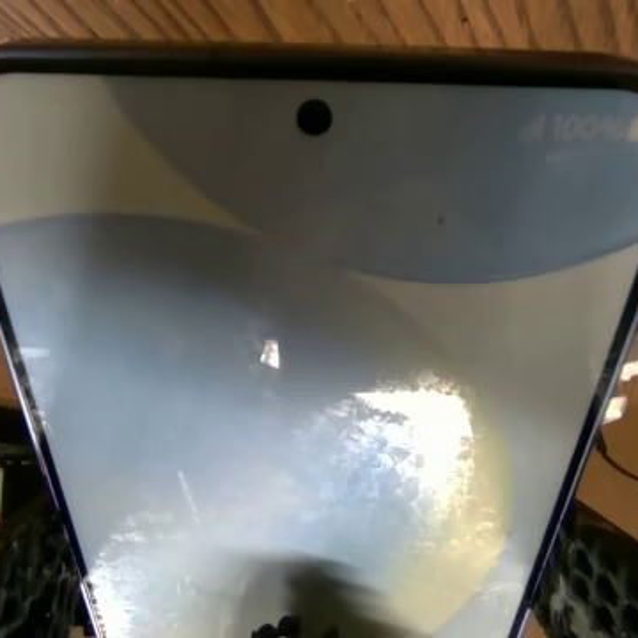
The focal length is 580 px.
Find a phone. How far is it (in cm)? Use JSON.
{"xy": [321, 247], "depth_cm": 6.6}
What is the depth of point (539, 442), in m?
0.079
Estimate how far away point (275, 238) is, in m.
0.066
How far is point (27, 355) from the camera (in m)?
0.076
